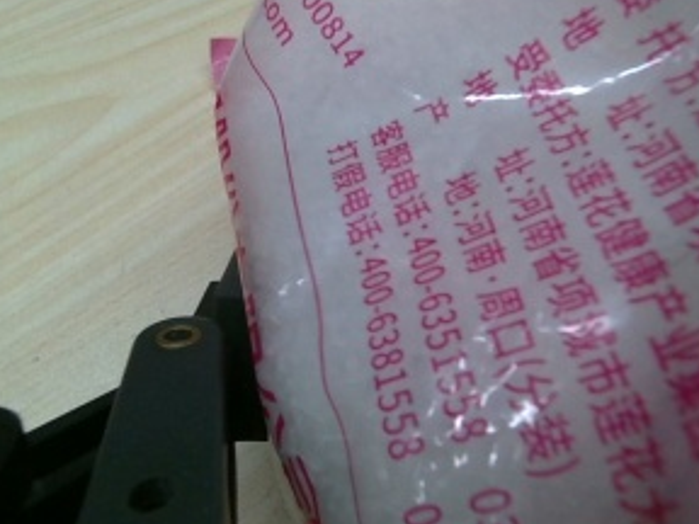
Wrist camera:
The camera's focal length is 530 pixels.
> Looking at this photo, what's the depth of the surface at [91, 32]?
15.7 cm
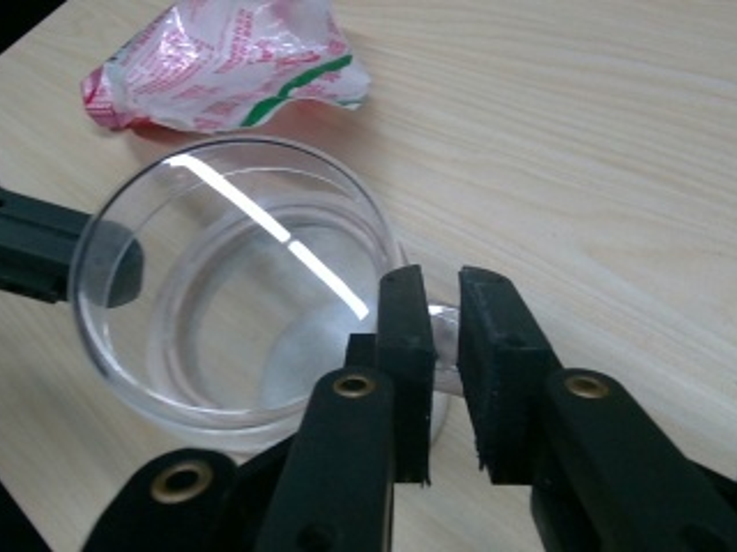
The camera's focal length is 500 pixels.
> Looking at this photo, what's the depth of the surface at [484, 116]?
27.5 cm
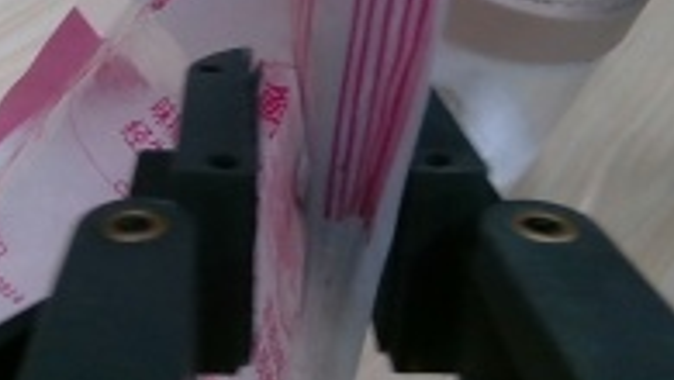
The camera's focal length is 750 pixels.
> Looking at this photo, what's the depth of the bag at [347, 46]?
8.2 cm
